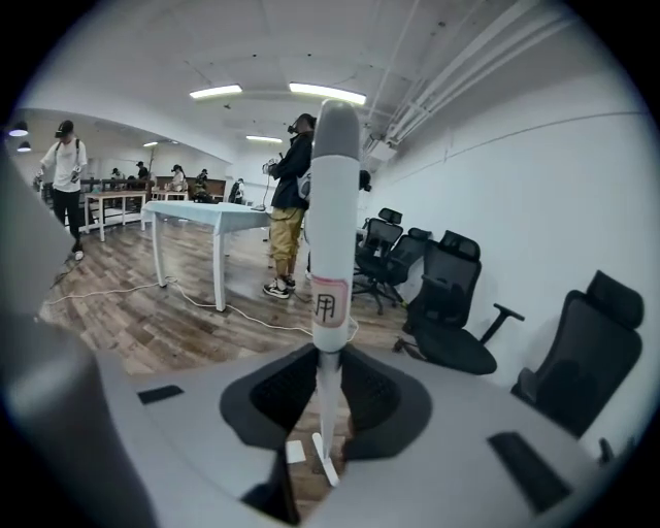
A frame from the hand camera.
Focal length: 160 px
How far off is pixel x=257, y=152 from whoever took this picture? 185.2 inches, roughly.
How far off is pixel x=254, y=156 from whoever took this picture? 187.2 inches, roughly.
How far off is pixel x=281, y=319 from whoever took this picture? 47.1 inches, roughly.
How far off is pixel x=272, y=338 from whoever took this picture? 38.8 inches, roughly.
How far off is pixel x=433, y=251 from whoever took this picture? 41.1 inches, roughly.
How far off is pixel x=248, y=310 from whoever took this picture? 45.9 inches, roughly.
